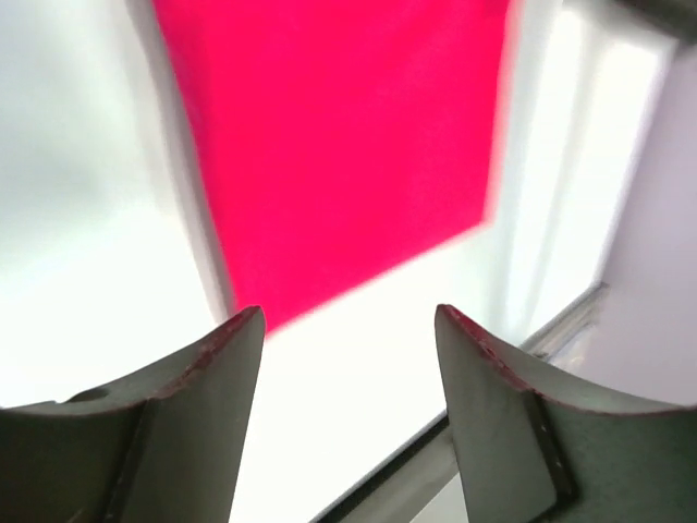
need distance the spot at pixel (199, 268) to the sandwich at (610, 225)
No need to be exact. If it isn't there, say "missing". missing
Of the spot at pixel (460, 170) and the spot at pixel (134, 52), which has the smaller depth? the spot at pixel (134, 52)
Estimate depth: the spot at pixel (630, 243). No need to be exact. roughly 67 cm
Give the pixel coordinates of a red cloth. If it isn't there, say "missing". (337, 143)
